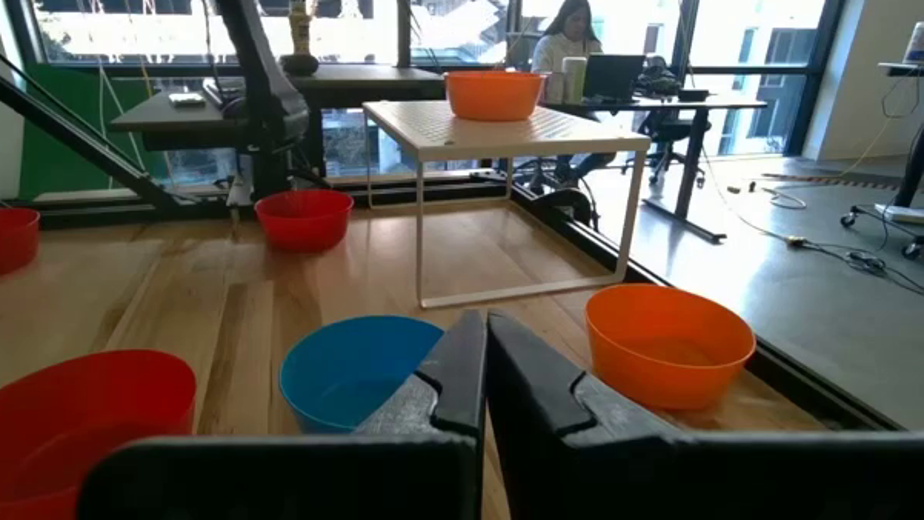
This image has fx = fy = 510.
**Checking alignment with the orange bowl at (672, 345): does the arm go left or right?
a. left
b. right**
b

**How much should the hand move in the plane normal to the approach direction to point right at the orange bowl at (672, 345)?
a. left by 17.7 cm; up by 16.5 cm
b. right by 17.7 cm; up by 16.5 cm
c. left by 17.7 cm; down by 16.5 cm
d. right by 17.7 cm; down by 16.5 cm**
d

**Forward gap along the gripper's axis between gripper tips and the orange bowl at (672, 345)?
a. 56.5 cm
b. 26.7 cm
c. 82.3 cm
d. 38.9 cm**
b

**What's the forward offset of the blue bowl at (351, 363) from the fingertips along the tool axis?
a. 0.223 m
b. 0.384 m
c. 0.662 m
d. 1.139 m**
a

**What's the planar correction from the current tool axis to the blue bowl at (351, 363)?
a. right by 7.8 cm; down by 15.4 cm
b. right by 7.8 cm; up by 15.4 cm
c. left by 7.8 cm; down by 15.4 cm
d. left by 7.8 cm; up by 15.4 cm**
c

